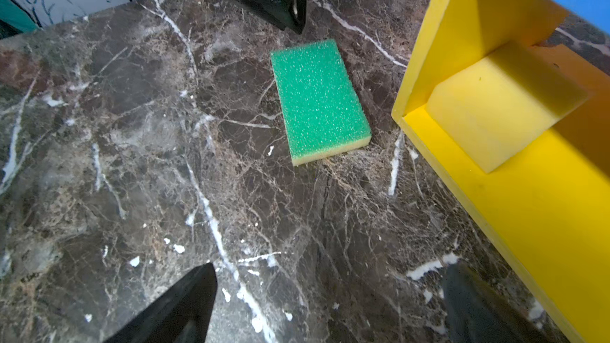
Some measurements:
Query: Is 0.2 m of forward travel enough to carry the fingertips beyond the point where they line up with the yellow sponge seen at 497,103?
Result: yes
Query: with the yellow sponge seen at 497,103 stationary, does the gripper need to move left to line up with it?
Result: no
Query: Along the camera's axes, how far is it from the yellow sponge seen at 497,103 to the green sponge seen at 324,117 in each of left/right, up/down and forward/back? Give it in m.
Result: left by 0.131, then down by 0.008, then forward by 0.026
